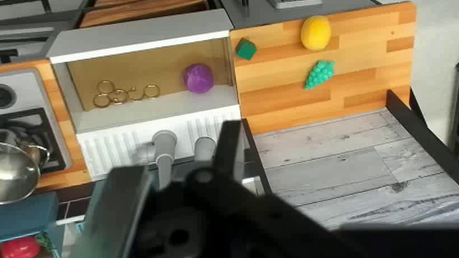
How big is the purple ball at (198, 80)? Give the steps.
Actual size ~ 6.4 cm
Edge pixels: (196, 63), (200, 93)
Apparent size = sqrt((200 - 196)**2 + (93 - 63)**2) = 30 px
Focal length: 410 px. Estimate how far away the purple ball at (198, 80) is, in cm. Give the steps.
Depth = focal length * actual size / apparent size = 410 * 6.4 / 30 = 87.5 cm
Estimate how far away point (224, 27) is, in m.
0.814
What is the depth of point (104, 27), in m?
0.878
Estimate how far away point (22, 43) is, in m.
0.855
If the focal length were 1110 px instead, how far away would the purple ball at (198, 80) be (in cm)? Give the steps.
Depth = focal length * actual size / apparent size = 1110 * 6.4 / 30 = 236.8 cm
